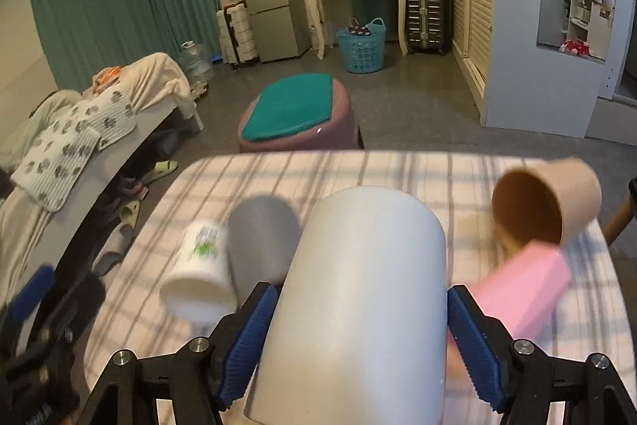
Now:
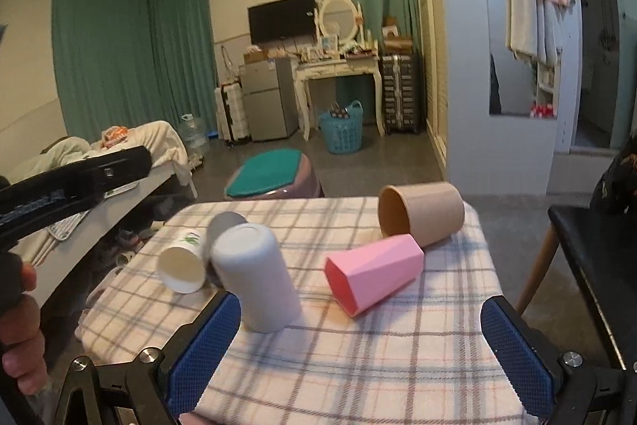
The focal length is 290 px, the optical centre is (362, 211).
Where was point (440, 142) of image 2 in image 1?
[472, 67]
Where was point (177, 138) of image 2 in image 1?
[177, 68]
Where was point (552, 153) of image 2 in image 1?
[595, 98]
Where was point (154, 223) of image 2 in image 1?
[158, 164]
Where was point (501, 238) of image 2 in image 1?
hidden
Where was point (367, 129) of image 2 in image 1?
[388, 47]
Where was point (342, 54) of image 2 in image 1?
out of view
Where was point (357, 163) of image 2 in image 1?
[380, 83]
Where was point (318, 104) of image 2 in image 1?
[331, 20]
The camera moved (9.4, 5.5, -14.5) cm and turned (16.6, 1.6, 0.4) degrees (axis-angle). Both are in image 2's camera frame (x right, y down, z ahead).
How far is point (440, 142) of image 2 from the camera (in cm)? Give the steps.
Match in image 1: (472, 67)
Lens distortion: too large to triangulate
Estimated depth ≈ 185.7 cm
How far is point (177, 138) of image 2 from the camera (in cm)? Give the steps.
Match in image 1: (177, 68)
Lens distortion: too large to triangulate
Estimated depth ≈ 152.1 cm
